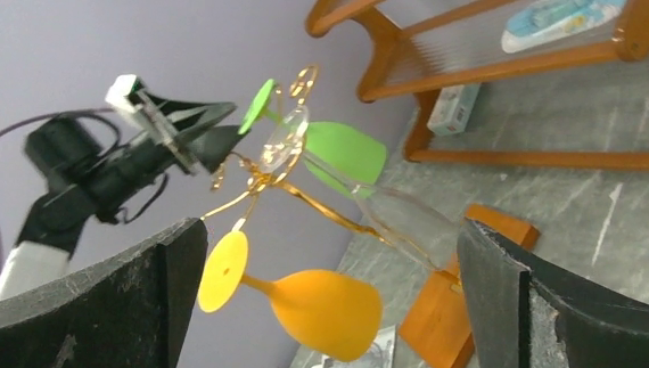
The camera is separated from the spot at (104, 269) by 103 mm.
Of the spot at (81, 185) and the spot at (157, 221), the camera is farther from the spot at (157, 221).
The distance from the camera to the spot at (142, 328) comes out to 108 mm.
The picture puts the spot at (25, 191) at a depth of 771 mm.
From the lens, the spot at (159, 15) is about 826 mm away.
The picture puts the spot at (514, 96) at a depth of 758 mm.
